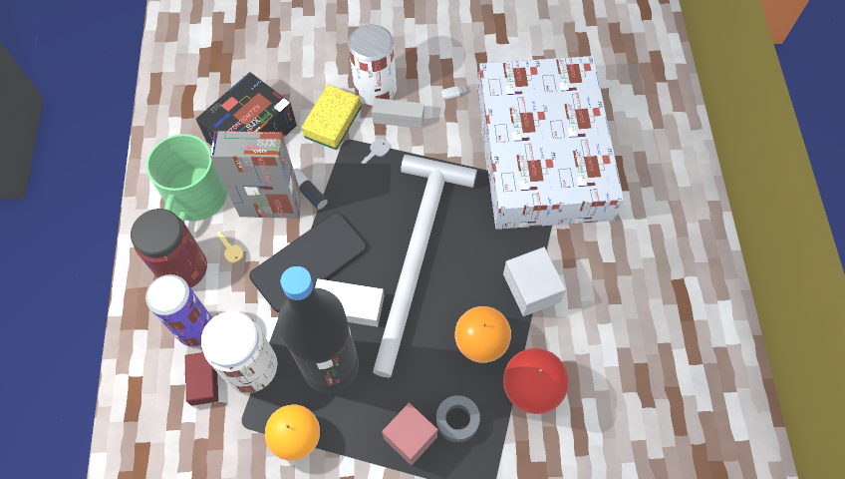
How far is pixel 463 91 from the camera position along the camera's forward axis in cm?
123.3

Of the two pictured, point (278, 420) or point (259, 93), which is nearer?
point (278, 420)

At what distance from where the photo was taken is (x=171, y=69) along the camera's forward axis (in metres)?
1.266

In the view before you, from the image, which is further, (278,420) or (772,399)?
(772,399)

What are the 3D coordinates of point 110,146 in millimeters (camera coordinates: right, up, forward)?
(-912, 272, 2288)

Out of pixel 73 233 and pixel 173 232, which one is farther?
pixel 73 233

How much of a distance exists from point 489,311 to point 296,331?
279 mm

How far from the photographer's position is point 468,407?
1.007 metres

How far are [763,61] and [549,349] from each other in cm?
47.0

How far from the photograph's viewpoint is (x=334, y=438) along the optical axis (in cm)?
101.1

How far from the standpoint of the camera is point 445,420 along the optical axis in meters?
1.001

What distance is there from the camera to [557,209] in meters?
1.093

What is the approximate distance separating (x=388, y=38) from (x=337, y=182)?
0.223 metres

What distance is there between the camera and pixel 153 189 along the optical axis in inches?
46.13

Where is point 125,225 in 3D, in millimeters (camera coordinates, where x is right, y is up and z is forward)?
(-435, 21, 1146)

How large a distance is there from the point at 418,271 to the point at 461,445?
0.241 meters

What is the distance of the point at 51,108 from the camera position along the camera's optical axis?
7.699 ft

